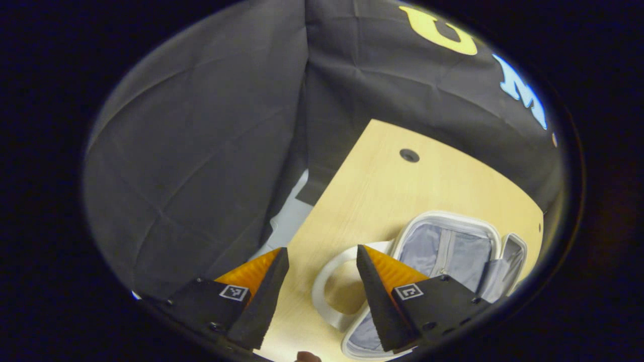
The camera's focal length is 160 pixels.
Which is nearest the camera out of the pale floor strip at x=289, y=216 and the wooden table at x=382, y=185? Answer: The wooden table.
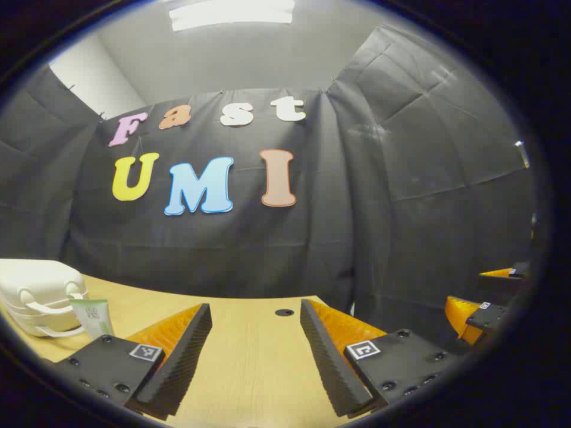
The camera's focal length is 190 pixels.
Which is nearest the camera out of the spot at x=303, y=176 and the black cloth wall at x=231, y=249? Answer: The black cloth wall at x=231, y=249.
